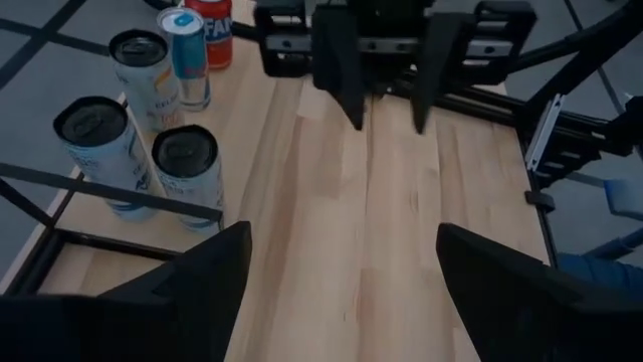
Query: Taking the spot at pixel (174, 272) as the closer one, how much farther is the spot at pixel (109, 66) (centimeters)? Reply in plain English.
Result: The spot at pixel (109, 66) is farther by 141.1cm.
Query: Give me the range from the camera to the spot at pixel (223, 286). Use centimeters. Reply in plain English.
Result: About 7.9cm.
Query: Compute the depth of the spot at pixel (245, 253) in camera coordinates. Use centimeters. Reply in plain English.
Result: 9.7cm.
